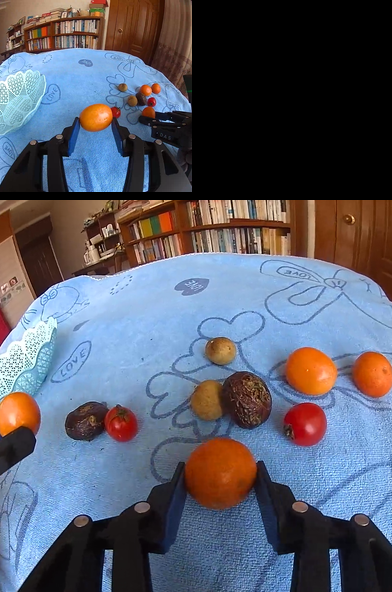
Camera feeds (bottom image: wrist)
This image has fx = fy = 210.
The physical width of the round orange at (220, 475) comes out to 0.037 m.
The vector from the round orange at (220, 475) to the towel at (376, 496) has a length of 0.105 m.
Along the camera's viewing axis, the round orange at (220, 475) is 0.098 m out.
